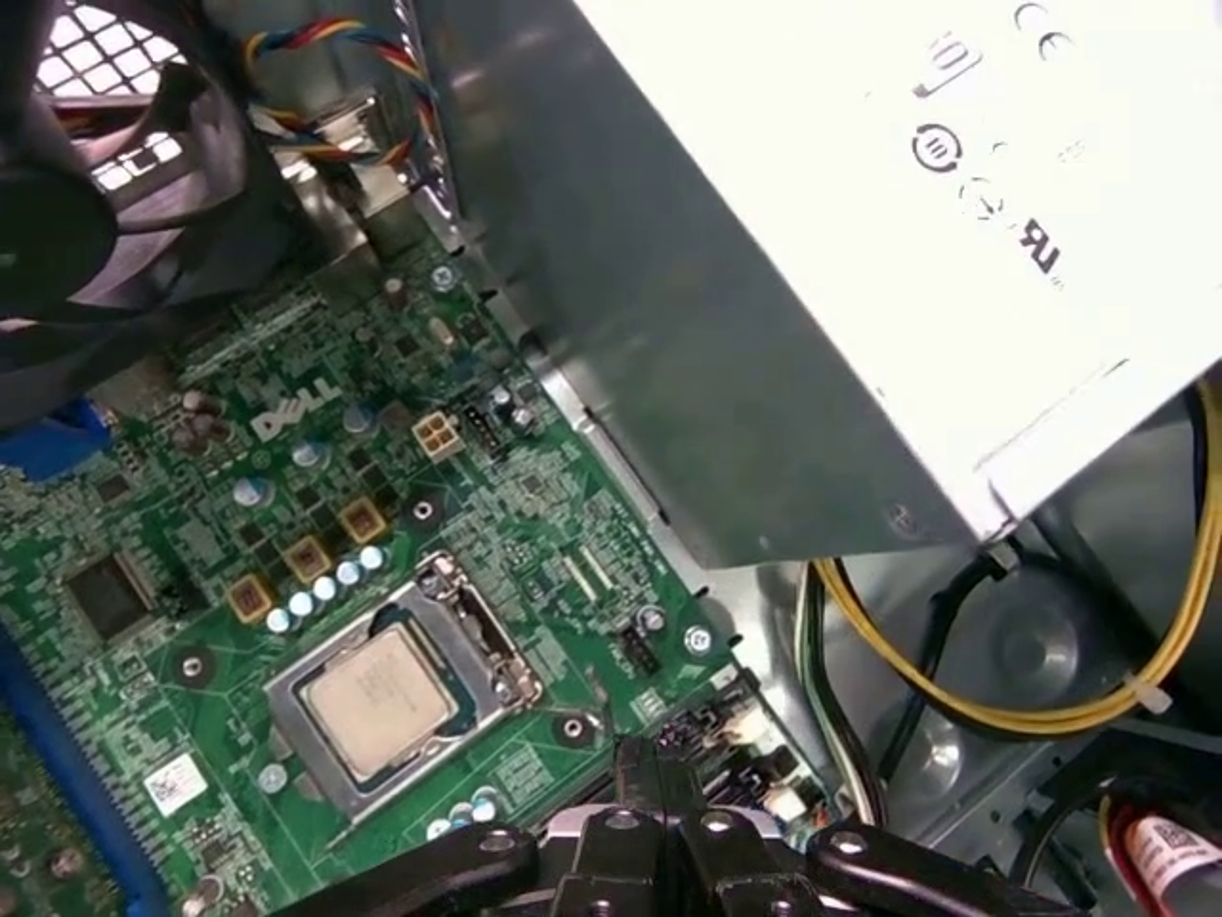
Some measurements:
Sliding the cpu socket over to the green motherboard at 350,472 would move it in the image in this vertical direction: up.
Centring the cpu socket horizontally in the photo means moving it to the right.
